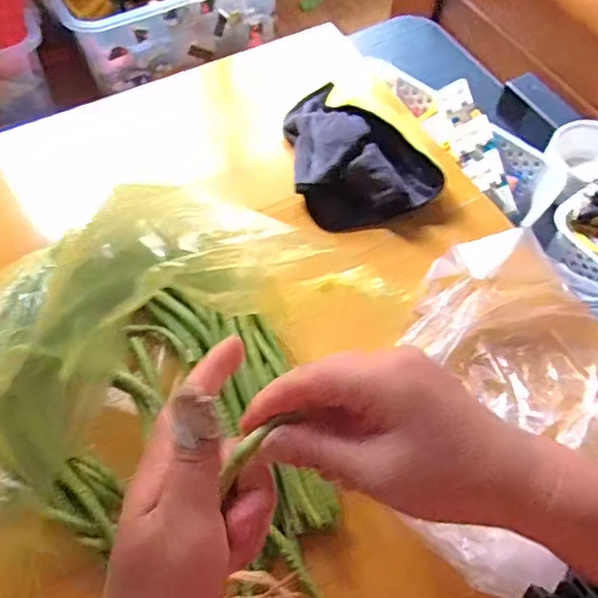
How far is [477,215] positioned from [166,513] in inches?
16.45

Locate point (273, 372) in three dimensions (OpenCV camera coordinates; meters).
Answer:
(-0.019, 0.056, 0.424)

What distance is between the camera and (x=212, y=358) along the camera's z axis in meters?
0.290

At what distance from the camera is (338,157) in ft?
1.699

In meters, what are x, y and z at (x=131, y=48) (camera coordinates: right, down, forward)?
(-0.348, -0.520, 1.175)

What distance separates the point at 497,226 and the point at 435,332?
0.156 metres

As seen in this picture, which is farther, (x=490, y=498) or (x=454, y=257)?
(x=454, y=257)

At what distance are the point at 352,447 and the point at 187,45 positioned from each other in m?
1.193

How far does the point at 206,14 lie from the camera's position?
1203mm

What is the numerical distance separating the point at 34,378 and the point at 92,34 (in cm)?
98.6

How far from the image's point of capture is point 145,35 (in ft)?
3.835

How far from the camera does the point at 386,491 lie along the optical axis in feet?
0.831

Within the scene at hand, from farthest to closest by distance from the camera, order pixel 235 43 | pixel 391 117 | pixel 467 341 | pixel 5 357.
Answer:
pixel 235 43 > pixel 391 117 > pixel 467 341 > pixel 5 357

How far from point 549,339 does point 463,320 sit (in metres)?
0.086

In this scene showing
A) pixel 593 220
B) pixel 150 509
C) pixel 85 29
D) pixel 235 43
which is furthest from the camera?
pixel 235 43

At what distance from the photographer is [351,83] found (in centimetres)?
60.2

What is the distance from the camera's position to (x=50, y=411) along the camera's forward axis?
38.1cm

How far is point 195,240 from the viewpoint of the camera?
1.062ft

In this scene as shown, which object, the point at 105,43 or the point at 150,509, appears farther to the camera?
the point at 105,43

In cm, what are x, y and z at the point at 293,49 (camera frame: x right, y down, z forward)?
(-0.7, -29.0, 66.5)

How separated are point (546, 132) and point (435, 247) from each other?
0.428 m

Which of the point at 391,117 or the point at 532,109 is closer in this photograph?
the point at 391,117

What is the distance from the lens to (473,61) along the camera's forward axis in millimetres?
958
